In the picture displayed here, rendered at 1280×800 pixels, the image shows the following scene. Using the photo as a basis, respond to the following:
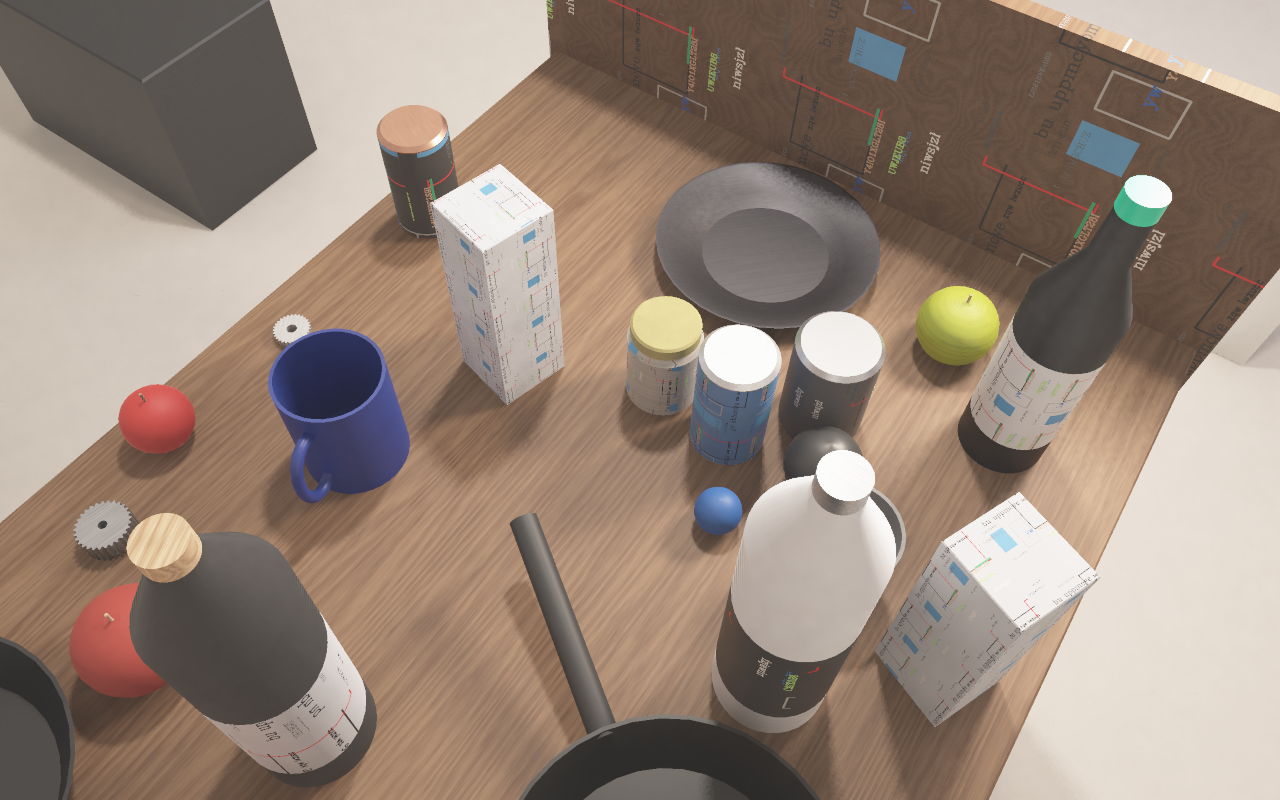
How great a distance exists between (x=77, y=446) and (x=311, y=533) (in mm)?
1256

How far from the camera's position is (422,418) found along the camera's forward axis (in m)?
0.90

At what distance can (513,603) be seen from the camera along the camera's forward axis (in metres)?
0.80

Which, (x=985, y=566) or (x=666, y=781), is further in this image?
(x=666, y=781)

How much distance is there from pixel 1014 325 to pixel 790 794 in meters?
0.39

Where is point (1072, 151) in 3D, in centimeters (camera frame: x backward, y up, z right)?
(-88.9, 22.1, 38.5)

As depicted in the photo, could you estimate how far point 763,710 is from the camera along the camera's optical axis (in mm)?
707

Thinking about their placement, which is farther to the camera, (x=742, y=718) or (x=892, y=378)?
(x=892, y=378)

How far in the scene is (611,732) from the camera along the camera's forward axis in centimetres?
70.3

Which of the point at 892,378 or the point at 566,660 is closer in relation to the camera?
the point at 566,660

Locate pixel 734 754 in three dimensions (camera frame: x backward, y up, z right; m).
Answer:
(-0.710, -0.252, 0.067)

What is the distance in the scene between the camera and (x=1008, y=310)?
0.98 m

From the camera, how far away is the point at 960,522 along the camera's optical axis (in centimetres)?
84.9

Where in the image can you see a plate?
[767, 244]

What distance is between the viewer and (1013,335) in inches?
30.45

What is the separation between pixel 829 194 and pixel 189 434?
2.157ft

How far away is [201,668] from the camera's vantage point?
20.55 inches

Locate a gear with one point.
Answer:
(289, 326)

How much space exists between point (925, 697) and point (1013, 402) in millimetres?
243
